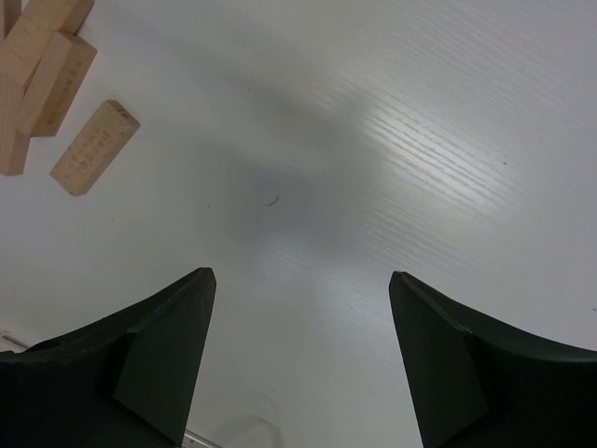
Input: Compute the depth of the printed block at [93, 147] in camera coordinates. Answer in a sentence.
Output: The estimated depth of the printed block at [93, 147] from the camera is 25.9cm.
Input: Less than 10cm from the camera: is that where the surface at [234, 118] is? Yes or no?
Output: no
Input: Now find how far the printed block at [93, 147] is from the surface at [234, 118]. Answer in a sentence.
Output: The distance of the surface at [234, 118] from the printed block at [93, 147] is about 10.3cm.
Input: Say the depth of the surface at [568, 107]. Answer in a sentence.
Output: The depth of the surface at [568, 107] is 23.2cm.
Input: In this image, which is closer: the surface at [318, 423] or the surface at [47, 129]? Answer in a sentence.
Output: Between the surface at [318, 423] and the surface at [47, 129], the one that comes first in depth is the surface at [47, 129].
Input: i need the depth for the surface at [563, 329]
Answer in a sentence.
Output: The surface at [563, 329] appears at a camera distance of 27.4cm.
